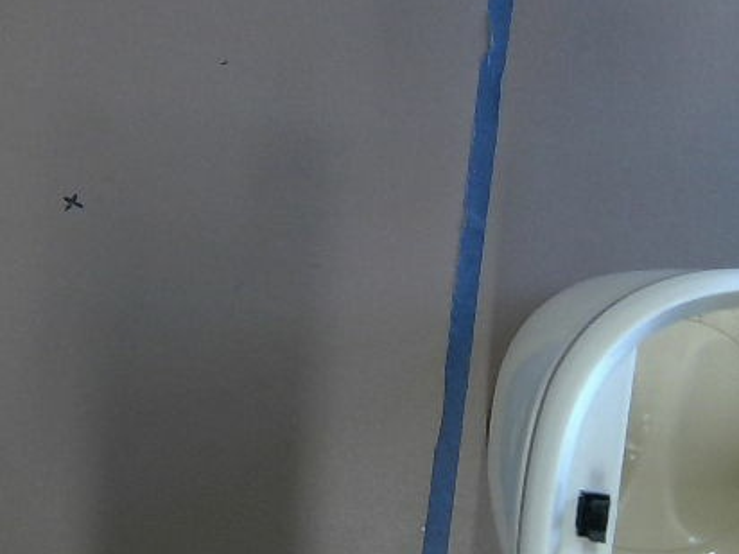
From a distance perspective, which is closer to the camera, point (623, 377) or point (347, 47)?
point (623, 377)

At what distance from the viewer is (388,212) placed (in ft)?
1.119

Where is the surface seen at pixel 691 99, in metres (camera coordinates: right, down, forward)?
(0.131, -0.072, 0.336)

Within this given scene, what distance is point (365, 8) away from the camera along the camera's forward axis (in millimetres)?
339

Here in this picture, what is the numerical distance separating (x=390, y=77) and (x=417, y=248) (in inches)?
2.79

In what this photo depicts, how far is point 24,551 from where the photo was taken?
1.150 feet

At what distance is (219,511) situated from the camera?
0.347 m

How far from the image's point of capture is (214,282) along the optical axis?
345mm

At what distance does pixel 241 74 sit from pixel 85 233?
9.3 centimetres

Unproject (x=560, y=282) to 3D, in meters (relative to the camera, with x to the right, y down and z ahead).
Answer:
(0.078, 0.002, 0.340)

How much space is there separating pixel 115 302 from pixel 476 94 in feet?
0.565

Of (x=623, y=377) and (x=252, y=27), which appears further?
(x=252, y=27)

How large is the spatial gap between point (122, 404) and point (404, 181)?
149mm

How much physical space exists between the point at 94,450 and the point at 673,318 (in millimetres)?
247

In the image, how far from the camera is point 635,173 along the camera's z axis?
0.337m

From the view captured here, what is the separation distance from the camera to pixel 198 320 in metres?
0.345

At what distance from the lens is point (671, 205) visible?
1.106 feet

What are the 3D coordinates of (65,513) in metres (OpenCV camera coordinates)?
(-0.127, 0.099, 0.350)

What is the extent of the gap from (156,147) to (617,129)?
0.189 metres

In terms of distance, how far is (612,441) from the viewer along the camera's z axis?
0.210 m

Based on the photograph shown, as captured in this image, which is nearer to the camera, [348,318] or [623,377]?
[623,377]
